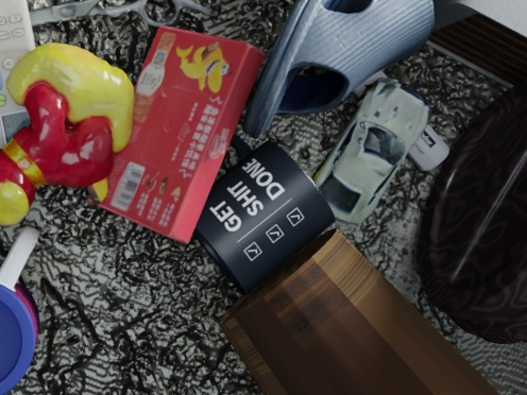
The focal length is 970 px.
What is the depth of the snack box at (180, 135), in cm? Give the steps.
Endpoints: (217, 36), (141, 226)
True span ≈ 13.5 cm
Span in pixels = √((217 - 141)² + (226 - 36)²) = 205 px
Distance from the camera = focal length · true span / span in pixels = 970 · 13.5 / 205 = 63.9 cm
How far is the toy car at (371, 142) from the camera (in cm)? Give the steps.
Endpoints: (415, 93), (335, 218)
True span ≈ 10.1 cm
Span in pixels = √((415 - 335)² + (218 - 93)²) = 148 px
Distance from the camera = focal length · true span / span in pixels = 970 · 10.1 / 148 = 66.2 cm
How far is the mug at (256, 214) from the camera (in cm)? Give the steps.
Endpoints: (234, 135), (318, 237)
True span ≈ 8.9 cm
Span in pixels = √((318 - 234)² + (237 - 135)²) = 132 px
Distance from the camera = focal length · true span / span in pixels = 970 · 8.9 / 132 = 65.4 cm
